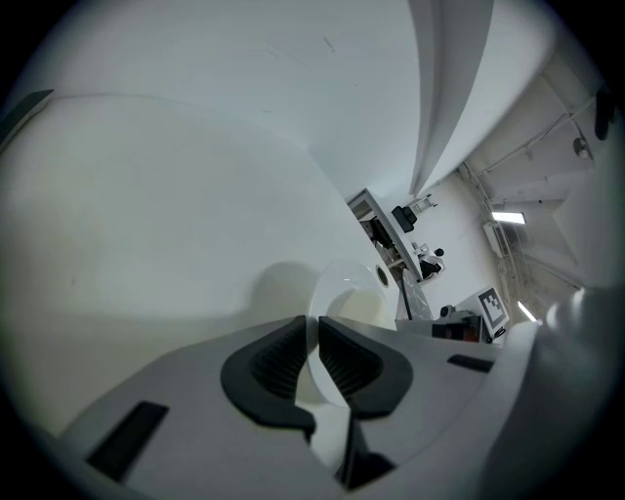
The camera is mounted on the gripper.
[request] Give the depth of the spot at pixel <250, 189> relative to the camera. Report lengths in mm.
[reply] roughly 193 millimetres
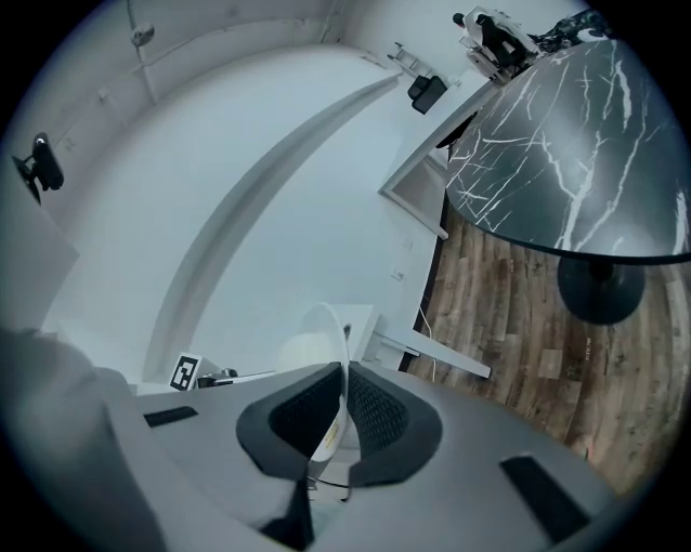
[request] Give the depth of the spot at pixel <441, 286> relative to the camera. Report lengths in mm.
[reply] roughly 1115 millimetres
